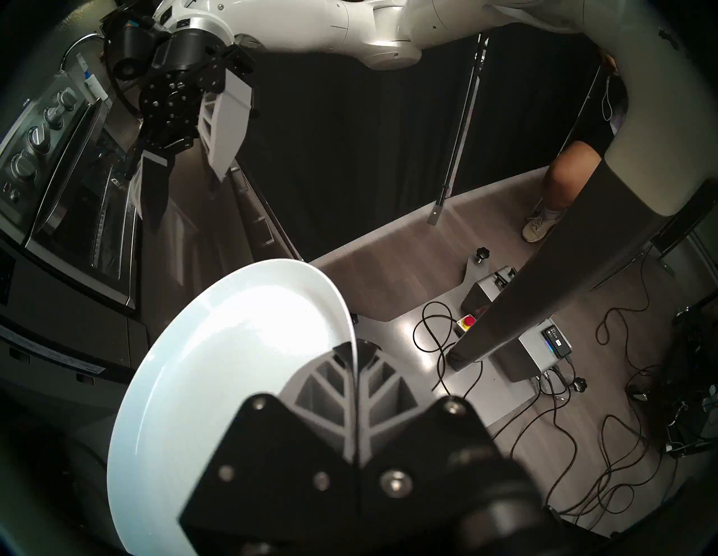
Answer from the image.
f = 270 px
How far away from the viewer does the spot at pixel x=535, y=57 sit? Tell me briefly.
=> Maybe 870 millimeters.
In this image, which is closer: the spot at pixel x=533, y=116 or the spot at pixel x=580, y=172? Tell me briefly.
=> the spot at pixel x=580, y=172
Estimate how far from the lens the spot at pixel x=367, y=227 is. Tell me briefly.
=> 1395 millimeters.
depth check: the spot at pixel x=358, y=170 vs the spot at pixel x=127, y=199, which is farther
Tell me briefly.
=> It's the spot at pixel x=358, y=170.
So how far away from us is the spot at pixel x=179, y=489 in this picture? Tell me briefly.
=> 130 millimeters or so.
